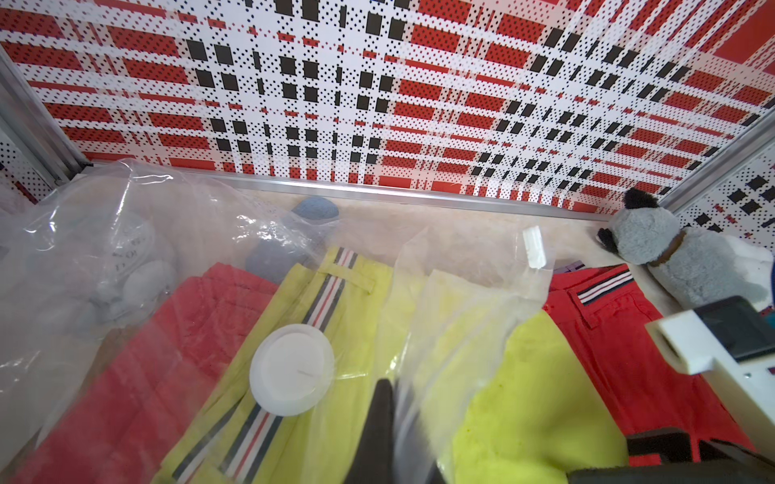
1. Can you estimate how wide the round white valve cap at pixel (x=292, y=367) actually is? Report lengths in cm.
5.7 cm.
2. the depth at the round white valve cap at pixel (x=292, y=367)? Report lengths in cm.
19.3 cm.
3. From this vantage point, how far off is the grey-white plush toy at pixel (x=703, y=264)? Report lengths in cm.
45.6 cm.
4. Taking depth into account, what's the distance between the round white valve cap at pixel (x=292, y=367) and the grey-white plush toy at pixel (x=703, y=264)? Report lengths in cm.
65.6 cm.
